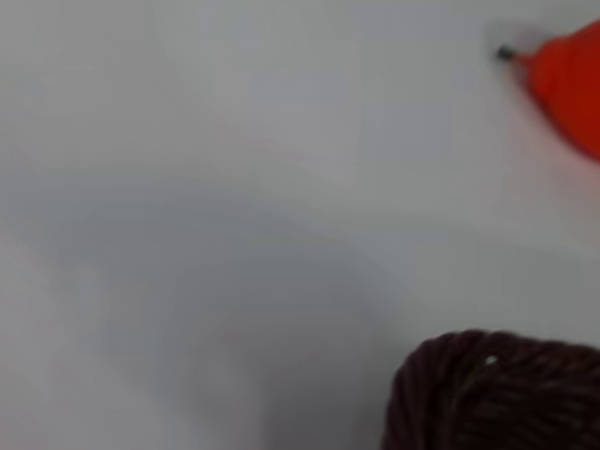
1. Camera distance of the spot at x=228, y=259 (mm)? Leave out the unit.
358
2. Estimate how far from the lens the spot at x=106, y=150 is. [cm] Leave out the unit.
36.2
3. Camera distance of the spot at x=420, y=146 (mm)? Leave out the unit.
431
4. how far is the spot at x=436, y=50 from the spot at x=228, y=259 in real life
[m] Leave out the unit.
0.176
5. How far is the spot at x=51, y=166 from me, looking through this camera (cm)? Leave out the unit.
34.8
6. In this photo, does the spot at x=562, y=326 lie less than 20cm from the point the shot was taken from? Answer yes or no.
No.
